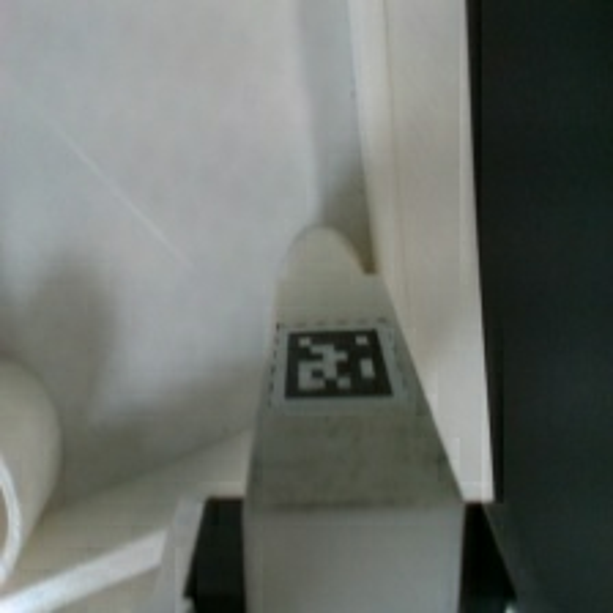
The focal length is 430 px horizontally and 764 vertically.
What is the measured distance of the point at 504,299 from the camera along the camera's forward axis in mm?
156

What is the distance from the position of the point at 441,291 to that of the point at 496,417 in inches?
2.20

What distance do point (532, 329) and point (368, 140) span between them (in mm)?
82

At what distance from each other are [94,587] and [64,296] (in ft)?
0.182

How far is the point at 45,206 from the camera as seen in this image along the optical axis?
0.144 meters

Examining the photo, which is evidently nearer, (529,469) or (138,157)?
(138,157)

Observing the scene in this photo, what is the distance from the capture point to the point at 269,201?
14.5cm

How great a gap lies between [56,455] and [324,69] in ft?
0.390

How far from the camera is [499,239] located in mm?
152

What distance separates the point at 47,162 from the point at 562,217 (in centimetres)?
17.4

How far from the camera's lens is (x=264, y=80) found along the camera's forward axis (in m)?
0.139

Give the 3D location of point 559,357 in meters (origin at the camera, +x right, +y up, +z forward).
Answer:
(0.092, -0.012, 0.160)

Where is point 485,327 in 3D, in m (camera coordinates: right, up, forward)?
(0.063, -0.005, 0.157)

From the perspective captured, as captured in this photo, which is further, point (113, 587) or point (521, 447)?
point (521, 447)

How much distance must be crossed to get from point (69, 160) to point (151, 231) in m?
0.028

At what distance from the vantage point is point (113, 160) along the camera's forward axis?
142 millimetres

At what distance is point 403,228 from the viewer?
0.401 ft

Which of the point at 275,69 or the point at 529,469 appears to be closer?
the point at 275,69

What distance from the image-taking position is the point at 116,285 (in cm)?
14.9

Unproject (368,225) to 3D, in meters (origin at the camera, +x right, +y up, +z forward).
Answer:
(0.019, 0.014, 0.147)

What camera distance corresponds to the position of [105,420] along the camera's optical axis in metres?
0.157
